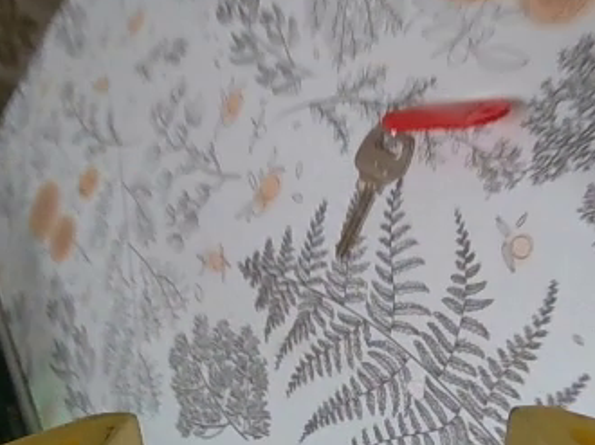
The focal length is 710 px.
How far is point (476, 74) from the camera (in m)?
0.251
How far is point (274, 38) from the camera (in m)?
0.341
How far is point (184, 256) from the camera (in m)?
0.339
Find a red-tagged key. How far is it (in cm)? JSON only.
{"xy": [473, 112], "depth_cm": 23.6}
